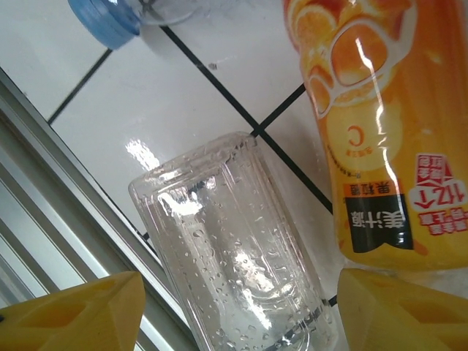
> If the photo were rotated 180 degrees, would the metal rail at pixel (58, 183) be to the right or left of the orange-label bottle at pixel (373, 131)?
Right.
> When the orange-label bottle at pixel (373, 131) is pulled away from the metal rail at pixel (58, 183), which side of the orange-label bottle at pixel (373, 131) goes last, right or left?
Left.
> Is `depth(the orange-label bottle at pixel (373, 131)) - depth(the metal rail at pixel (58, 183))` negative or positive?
Negative.
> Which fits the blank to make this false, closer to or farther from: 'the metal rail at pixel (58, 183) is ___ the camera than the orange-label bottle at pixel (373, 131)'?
Closer to.
